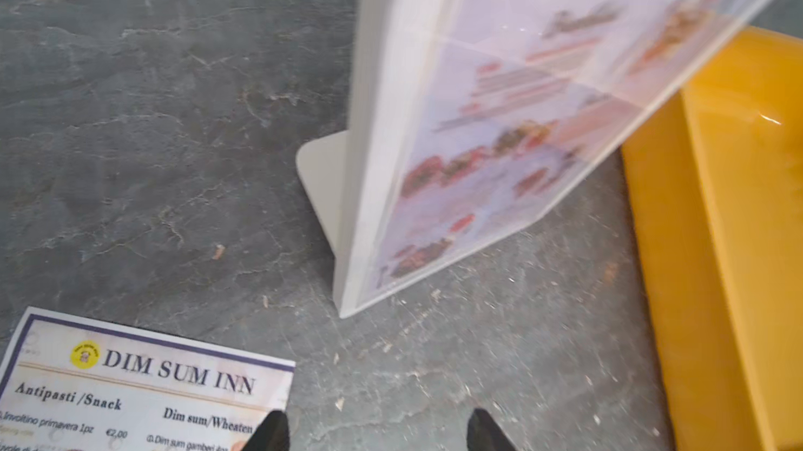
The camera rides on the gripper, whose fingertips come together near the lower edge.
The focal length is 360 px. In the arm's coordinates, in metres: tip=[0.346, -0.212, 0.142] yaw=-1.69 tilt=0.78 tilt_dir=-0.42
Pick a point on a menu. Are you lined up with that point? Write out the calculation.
Menu: at (114, 422)
Going straight down, the gripper lands at: (311, 375)
Gap right in the image: about -0.100 m
Gap up in the image: about -0.018 m
Image right, in the arm's axes = (cos(yaw), sin(yaw)) = (cos(-1.69), sin(-1.69)) = (-0.119, -0.993)
Image up, in the arm's axes = (-sin(yaw), cos(yaw)) = (0.993, -0.119)
Move = gap right * image right + gap up * image up = -0.100 * (-0.119, -0.993) + (-0.018) * (0.993, -0.119) = (-0.006, 0.101) m
Target = tip + move = (0.346, -0.212) + (-0.006, 0.101) = (0.340, -0.111) m
Distance to move = sqrt((-0.006)^2 + 0.101^2) = 0.101 m
Lined up (within 0.02 m)? 0.101 >= 0.02, so no
